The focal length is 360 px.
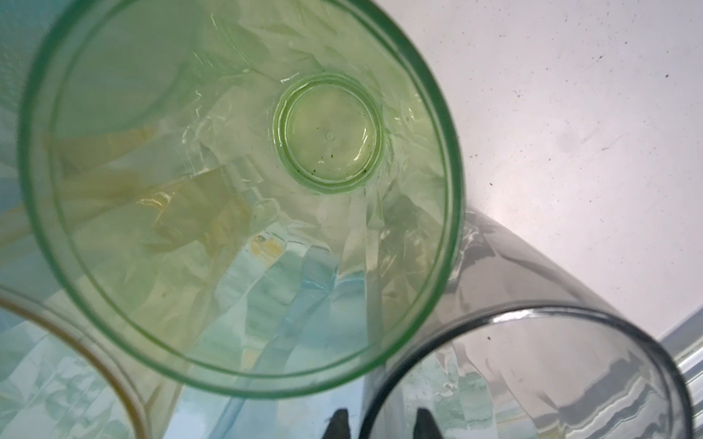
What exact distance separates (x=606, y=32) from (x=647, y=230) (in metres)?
0.112

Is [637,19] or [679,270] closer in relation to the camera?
[637,19]

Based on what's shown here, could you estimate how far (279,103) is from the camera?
0.653 feet

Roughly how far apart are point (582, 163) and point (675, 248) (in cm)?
8.4

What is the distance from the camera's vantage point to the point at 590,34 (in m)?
0.178

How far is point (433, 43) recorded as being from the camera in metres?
0.185

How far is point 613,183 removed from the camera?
19.9 cm

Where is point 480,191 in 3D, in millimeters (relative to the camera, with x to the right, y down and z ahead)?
(77, -16, 207)

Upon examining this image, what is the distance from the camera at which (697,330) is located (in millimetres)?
215

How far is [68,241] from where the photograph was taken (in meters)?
0.076

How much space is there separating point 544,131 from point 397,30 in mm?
168

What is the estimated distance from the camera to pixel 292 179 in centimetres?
21.1

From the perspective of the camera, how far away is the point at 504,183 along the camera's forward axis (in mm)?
204

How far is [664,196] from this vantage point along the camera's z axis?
7.82 inches

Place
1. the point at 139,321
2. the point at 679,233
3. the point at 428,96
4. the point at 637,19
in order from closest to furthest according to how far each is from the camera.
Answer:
the point at 428,96 < the point at 139,321 < the point at 637,19 < the point at 679,233

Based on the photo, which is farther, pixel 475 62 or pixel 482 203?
pixel 482 203

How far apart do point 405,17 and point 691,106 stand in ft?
0.537

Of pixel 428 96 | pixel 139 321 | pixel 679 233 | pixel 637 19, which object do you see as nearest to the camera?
pixel 428 96

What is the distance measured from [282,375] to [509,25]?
0.609 ft

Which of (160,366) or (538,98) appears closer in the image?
(160,366)

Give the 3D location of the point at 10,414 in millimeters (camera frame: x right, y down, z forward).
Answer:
(-114, 61, 130)

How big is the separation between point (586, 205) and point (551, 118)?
55 millimetres

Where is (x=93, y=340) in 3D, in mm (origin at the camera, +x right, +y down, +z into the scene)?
(-58, 26, 87)
